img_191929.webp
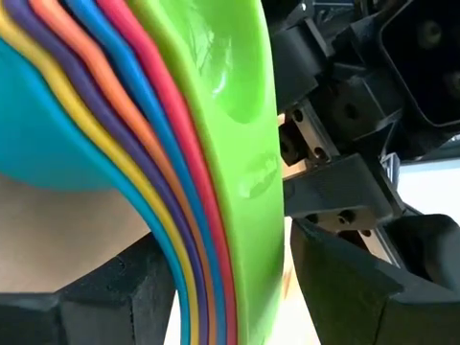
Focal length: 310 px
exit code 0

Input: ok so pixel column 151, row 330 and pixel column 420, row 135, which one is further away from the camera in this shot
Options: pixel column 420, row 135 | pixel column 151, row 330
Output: pixel column 420, row 135
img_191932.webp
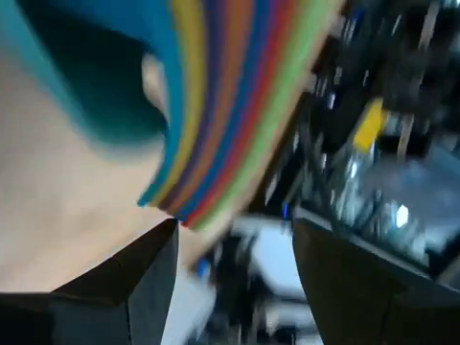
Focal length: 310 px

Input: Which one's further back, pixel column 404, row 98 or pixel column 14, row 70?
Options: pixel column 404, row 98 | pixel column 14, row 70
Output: pixel column 404, row 98
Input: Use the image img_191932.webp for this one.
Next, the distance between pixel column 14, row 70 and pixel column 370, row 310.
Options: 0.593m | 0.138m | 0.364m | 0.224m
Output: 0.138m
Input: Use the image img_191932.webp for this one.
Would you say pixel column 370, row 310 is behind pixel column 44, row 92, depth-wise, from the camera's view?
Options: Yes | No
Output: No
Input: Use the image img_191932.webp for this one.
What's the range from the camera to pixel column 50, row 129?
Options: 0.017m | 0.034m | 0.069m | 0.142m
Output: 0.142m
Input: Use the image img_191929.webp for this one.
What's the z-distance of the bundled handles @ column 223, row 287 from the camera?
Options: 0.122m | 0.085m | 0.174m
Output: 0.085m
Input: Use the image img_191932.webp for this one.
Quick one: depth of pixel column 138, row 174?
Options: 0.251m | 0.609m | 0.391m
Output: 0.251m
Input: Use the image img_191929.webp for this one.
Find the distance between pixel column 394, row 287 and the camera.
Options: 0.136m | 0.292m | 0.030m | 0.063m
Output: 0.063m
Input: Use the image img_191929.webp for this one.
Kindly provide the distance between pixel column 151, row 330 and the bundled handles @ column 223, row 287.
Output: 0.023m
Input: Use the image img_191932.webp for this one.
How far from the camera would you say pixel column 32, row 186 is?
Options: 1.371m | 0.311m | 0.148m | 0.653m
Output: 0.148m
